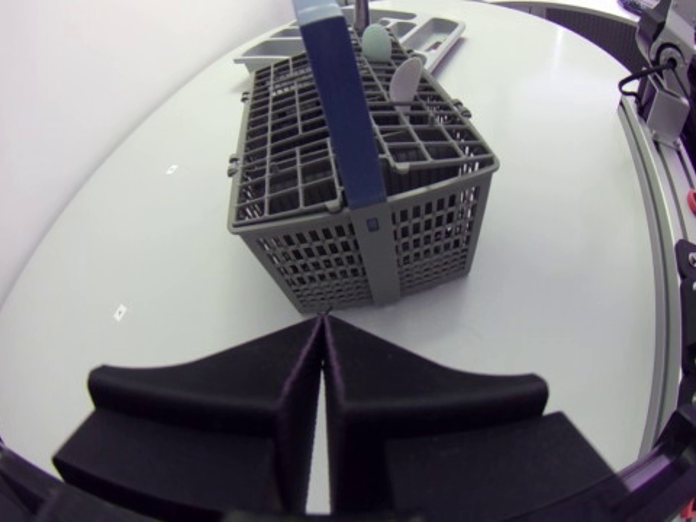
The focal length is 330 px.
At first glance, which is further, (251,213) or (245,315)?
(245,315)

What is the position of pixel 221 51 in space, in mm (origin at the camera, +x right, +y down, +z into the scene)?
(-340, -565, 711)

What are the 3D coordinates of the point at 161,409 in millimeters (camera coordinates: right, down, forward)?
(-25, 21, 36)

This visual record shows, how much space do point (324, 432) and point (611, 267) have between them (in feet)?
0.908

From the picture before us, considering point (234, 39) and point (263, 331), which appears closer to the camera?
point (263, 331)

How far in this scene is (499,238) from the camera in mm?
267

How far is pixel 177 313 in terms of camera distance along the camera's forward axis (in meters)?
0.287

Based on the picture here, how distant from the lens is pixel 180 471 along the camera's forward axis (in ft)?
0.103

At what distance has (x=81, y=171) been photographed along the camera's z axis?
49.3 centimetres

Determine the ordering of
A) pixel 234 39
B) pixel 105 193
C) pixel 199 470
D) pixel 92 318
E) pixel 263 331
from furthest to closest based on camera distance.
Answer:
1. pixel 234 39
2. pixel 105 193
3. pixel 92 318
4. pixel 263 331
5. pixel 199 470

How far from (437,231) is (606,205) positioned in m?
0.223

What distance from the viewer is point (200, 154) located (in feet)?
1.419

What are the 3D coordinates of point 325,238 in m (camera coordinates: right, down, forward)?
(-0.013, -0.013, 0.186)

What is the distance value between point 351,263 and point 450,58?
453mm

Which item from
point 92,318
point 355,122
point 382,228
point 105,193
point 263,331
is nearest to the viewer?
point 355,122

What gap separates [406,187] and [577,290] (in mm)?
180

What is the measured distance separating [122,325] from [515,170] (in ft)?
1.481

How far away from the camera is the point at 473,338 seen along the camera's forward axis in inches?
8.96

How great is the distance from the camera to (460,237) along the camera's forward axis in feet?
0.683

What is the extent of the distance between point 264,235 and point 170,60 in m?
0.722

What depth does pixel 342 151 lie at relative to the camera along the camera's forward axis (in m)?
0.137

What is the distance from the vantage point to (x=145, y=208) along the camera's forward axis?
1.284ft

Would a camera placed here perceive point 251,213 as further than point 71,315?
No
